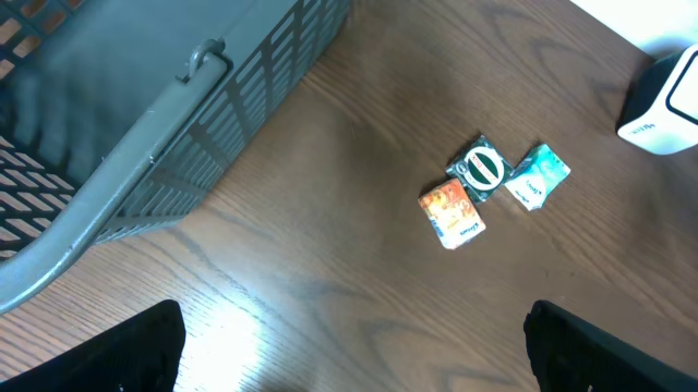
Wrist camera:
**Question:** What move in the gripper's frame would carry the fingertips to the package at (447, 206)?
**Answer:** right by 11.6 cm; down by 12.7 cm; forward by 30.9 cm

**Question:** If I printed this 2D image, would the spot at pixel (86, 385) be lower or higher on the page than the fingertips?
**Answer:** lower

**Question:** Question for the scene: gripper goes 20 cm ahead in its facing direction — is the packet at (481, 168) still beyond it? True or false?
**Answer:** true

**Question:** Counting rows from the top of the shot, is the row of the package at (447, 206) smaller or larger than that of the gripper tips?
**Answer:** smaller

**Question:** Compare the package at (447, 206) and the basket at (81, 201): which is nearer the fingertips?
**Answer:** the basket

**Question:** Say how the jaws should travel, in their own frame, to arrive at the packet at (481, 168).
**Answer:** right by 16.4 cm; down by 9.3 cm; forward by 34.9 cm

